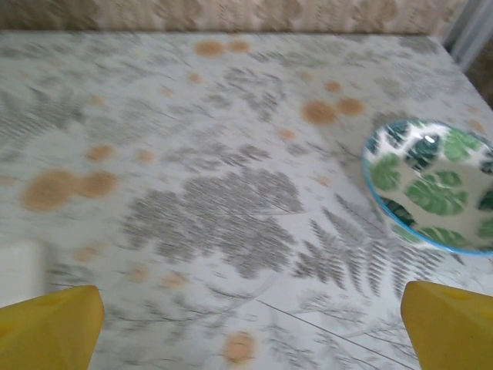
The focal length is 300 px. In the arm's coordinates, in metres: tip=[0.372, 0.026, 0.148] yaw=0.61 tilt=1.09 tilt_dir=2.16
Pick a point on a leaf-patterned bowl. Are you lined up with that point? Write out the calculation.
Leaf-patterned bowl: at (431, 193)
Spot straight below the gripper: (245, 359)
Gap right in the picture ≈ 0.165 m
Gap up in the picture ≈ 0.123 m
Picture right, in the arm's axes = (cos(yaw), sin(yaw)) = (cos(0.61), sin(0.61)) = (0.820, 0.573)
Picture up, in the arm's axes = (-sin(yaw), cos(yaw)) = (-0.573, 0.820)
Move = gap right × picture right + gap up × picture up = 0.165 × (0.820, 0.573) + 0.123 × (-0.573, 0.820) = (0.065, 0.195) m
Goal = tip + move = (0.372, 0.026) + (0.065, 0.195) = (0.437, 0.221) m
Length of the move = √(0.065² + 0.195²) = 0.206 m
Lined up (within 0.02 m)? 0.206 ≥ 0.02, so no
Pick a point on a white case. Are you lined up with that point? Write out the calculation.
White case: at (19, 270)
Spot straight below the gripper: (245, 359)
Gap right in the picture ≈ -0.157 m
Gap up in the picture ≈ 0.053 m
Picture right, in the arm's axes = (cos(yaw), sin(yaw)) = (cos(0.61), sin(0.61)) = (0.820, 0.573)
Picture up, in the arm's axes = (-sin(yaw), cos(yaw)) = (-0.573, 0.820)
Move = gap right × picture right + gap up × picture up = -0.157 × (0.820, 0.573) + 0.053 × (-0.573, 0.820) = (-0.159, -0.047) m
Goal = tip + move = (0.372, 0.026) + (-0.159, -0.047) = (0.213, -0.021) m
Length of the move = √((-0.159)² + (-0.047)²) = 0.166 m
Lined up (within 0.02 m)? 0.166 ≥ 0.02, so no
